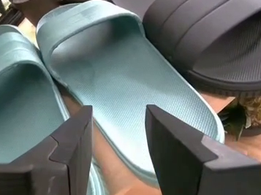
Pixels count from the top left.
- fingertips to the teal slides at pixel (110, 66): 13 centimeters.
